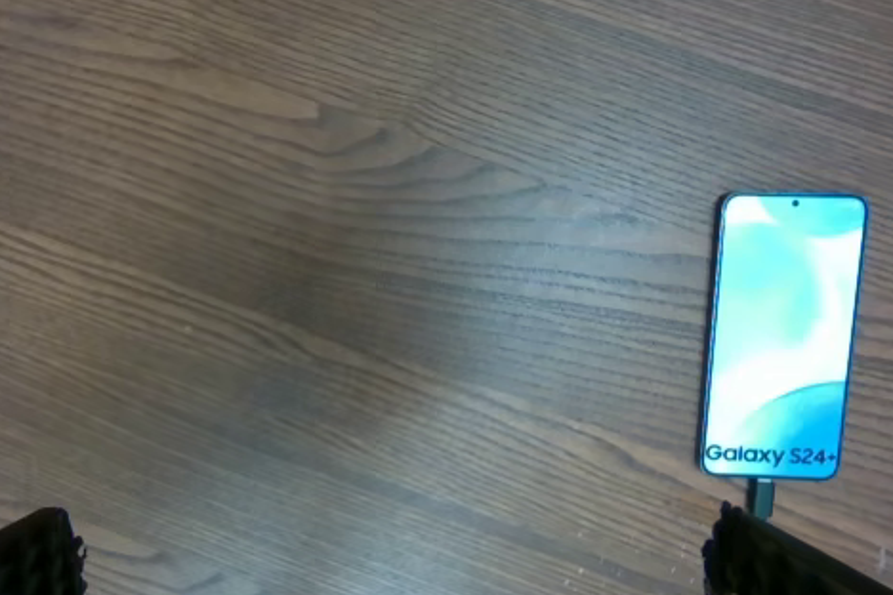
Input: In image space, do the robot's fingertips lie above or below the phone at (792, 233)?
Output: Below
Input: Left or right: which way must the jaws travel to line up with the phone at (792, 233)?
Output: Right
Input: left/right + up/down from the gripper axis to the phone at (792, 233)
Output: 22.3 centimetres right, 2.7 centimetres down
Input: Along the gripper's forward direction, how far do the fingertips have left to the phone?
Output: 24.8 centimetres
